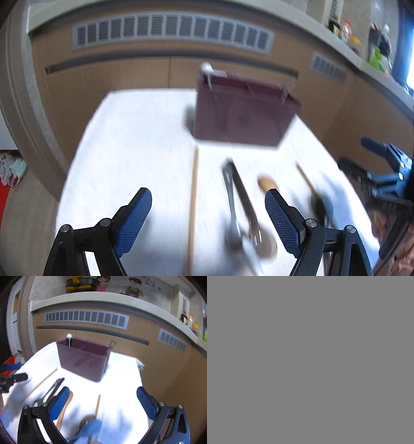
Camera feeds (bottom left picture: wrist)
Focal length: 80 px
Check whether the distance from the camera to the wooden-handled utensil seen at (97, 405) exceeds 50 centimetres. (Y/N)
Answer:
N
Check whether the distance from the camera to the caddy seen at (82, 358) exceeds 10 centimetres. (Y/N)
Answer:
Y
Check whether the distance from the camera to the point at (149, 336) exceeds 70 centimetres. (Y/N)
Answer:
N
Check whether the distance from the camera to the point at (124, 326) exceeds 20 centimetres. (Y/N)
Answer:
Y
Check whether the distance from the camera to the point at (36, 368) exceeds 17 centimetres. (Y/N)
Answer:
Y
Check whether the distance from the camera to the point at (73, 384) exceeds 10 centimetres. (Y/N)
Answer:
Y
